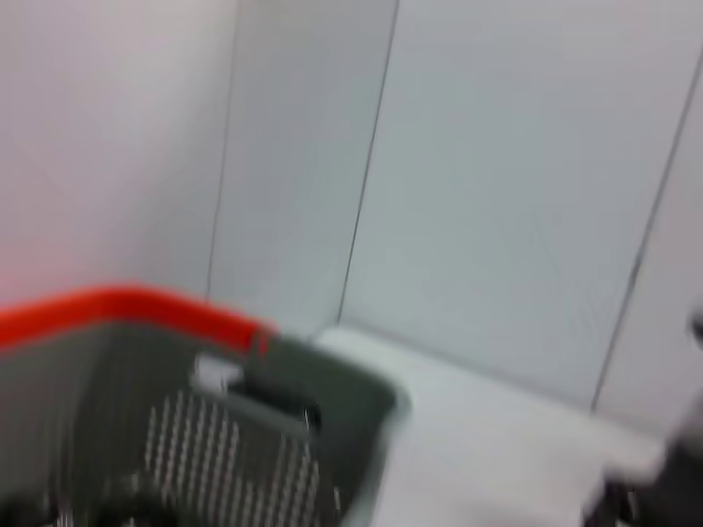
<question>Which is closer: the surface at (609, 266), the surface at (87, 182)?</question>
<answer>the surface at (87, 182)</answer>
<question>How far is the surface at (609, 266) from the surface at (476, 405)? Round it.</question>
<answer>25 centimetres</answer>
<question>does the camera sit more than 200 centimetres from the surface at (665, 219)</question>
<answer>no</answer>
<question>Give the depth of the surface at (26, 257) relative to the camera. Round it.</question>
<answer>45 centimetres</answer>
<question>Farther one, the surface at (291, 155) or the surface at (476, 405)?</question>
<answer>the surface at (476, 405)</answer>
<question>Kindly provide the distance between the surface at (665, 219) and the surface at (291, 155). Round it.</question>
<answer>47 centimetres</answer>
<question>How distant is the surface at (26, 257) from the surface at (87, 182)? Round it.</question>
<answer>7 centimetres</answer>
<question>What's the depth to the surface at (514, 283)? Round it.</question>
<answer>93 centimetres</answer>
